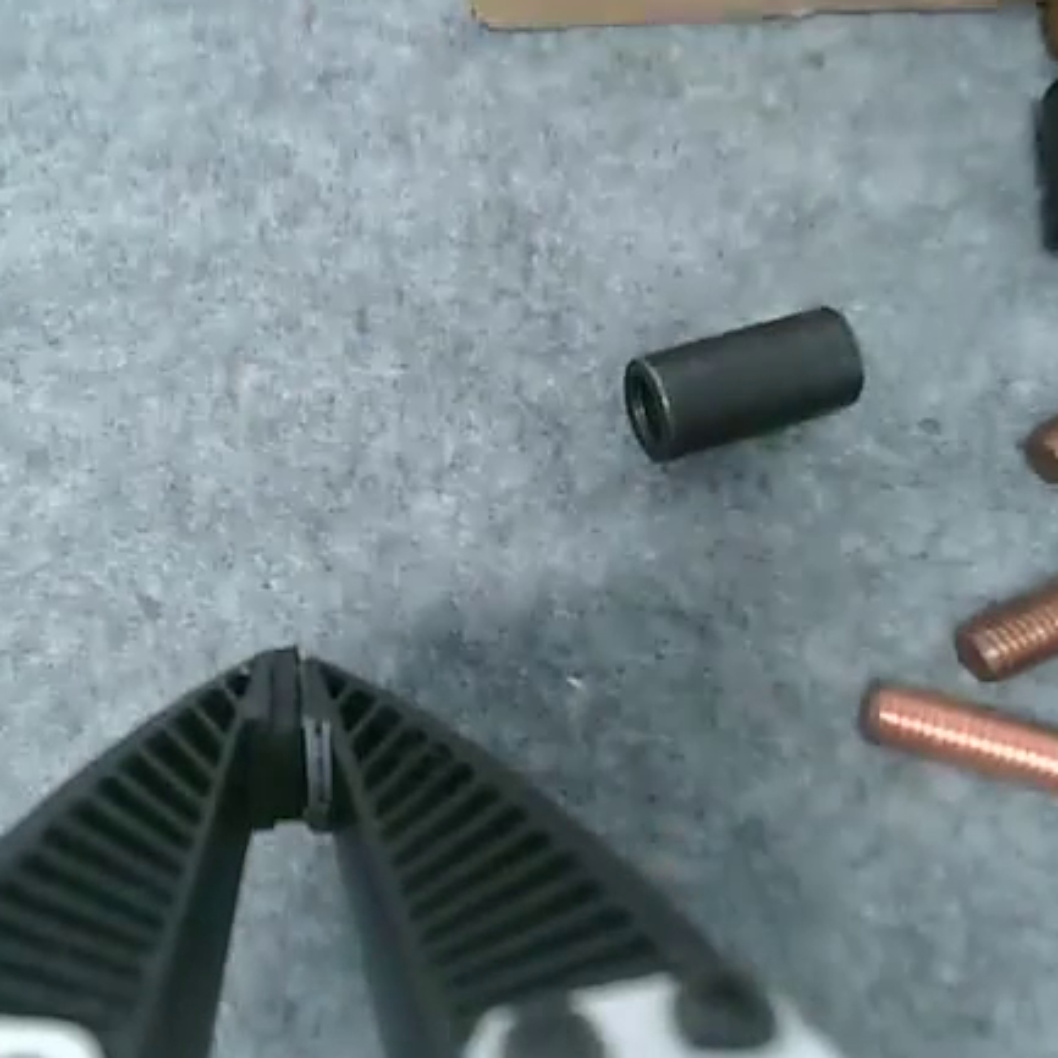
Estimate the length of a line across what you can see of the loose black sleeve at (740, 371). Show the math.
Physical size ≈ 1.8 cm
Edge pixels: (729, 330), (758, 436)
Size in the image = √((758 − 729)² + (436 − 330)²) = 110 px
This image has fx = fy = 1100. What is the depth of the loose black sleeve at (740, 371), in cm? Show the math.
Distance from the camera = focal length × physical size ÷ size in the image = 1100 × 1.8 ÷ 110 = 18.0 cm
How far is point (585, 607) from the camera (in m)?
0.178
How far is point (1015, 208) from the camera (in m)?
0.204
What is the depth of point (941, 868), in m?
0.158
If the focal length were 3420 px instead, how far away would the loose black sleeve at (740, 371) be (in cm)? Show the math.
Distance from the camera = focal length × physical size ÷ size in the image = 3420 × 1.8 ÷ 110 = 56.0 cm
